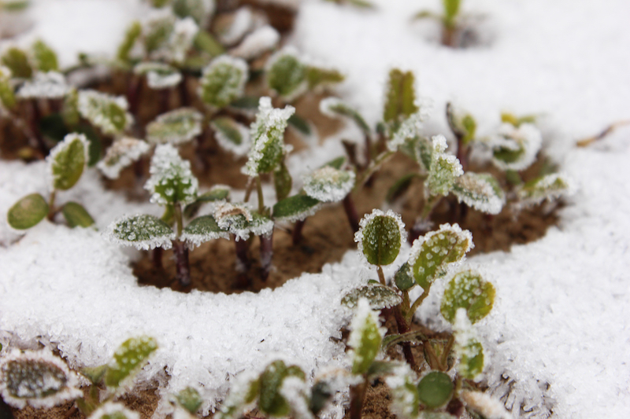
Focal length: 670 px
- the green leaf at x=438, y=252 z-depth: 136 mm
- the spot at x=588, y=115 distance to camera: 193 mm
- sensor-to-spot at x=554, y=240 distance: 165 mm
